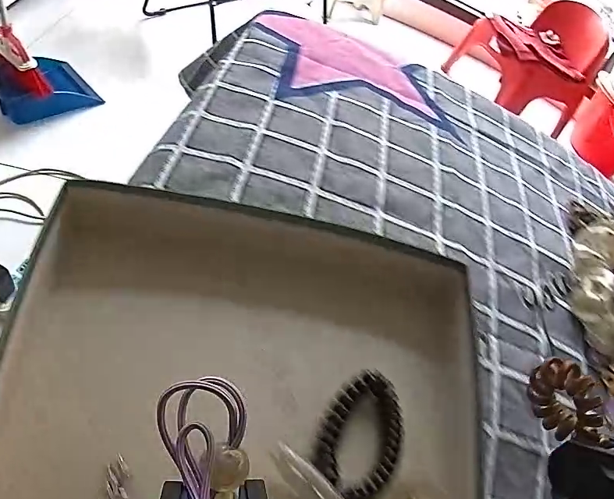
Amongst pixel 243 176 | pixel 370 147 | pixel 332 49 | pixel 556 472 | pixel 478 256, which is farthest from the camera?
pixel 332 49

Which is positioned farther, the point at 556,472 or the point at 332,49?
the point at 332,49

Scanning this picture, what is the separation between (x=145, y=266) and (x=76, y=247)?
36mm

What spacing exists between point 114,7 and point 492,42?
124.6 centimetres

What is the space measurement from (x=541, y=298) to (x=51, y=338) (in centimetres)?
31.0

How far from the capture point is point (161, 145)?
292 millimetres

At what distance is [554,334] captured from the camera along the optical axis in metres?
0.302

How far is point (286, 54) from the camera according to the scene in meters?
0.393

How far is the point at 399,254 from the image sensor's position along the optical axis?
0.814ft

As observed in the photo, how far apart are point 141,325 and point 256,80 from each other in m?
0.225

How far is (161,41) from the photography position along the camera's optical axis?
4.378ft

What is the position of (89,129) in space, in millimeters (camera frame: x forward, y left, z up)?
(1045, 495, 311)

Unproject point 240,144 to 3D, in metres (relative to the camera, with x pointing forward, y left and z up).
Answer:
(0.306, 0.040, 0.069)

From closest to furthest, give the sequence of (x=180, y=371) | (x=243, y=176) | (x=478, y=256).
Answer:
(x=180, y=371), (x=243, y=176), (x=478, y=256)

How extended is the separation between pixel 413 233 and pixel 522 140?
0.231 metres

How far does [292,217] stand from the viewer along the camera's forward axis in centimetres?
23.8

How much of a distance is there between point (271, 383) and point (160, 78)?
3.948ft

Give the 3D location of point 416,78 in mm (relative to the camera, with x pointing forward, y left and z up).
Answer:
(437, -108, 167)

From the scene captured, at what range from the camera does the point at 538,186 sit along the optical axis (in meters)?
0.406

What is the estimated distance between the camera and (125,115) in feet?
3.615

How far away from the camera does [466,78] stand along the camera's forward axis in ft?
5.715

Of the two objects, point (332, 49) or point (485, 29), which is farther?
point (485, 29)

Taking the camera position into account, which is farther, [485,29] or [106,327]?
[485,29]
